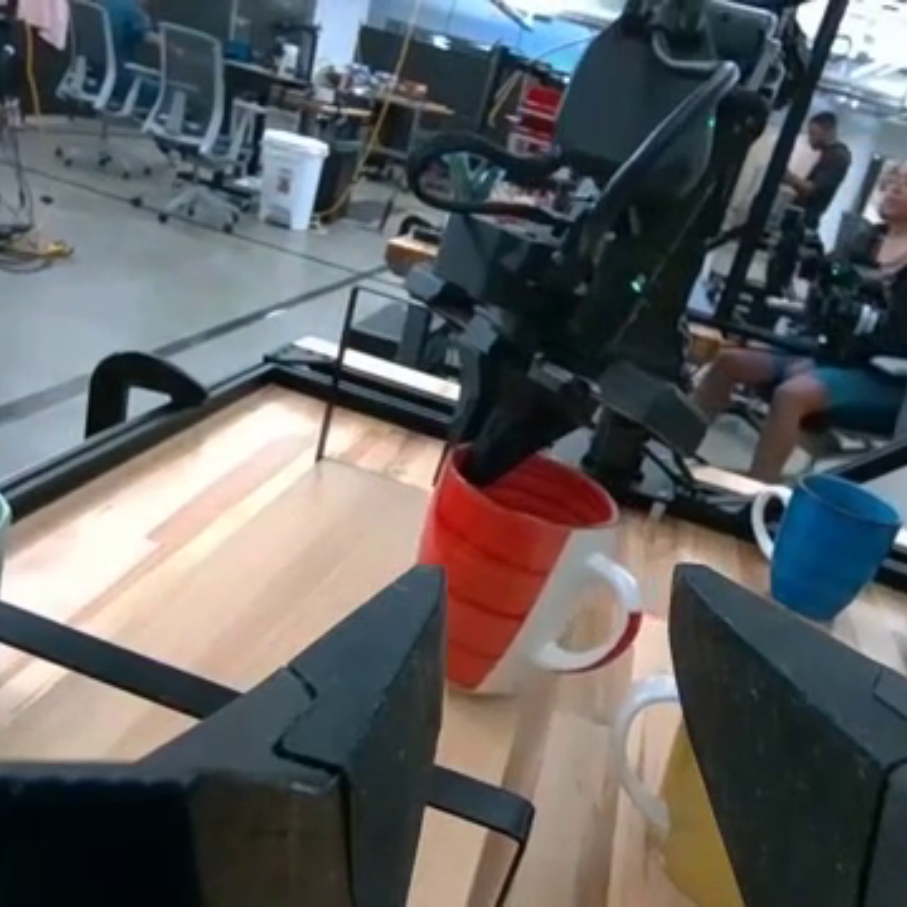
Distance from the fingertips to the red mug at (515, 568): 26 centimetres.
